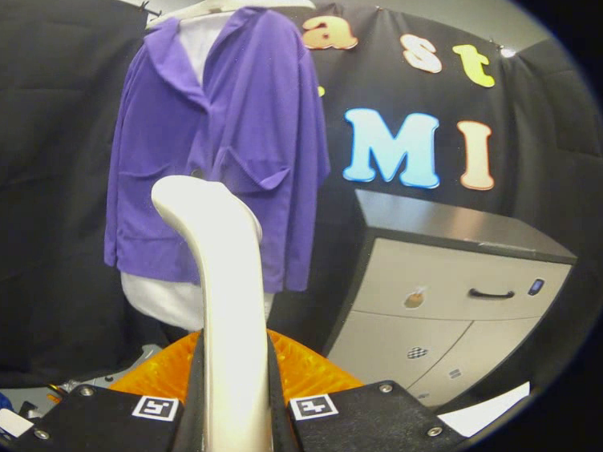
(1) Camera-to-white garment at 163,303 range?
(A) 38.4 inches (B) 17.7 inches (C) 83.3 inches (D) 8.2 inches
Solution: B
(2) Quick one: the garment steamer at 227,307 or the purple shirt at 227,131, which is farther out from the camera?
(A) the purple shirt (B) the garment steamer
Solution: A
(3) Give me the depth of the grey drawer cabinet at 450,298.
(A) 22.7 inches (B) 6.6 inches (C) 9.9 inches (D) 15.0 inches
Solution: D
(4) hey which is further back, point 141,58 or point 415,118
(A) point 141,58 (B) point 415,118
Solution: B
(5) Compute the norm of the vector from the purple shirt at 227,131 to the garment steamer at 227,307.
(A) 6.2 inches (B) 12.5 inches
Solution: B
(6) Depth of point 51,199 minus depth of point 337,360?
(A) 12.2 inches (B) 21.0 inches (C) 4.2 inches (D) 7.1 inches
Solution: C
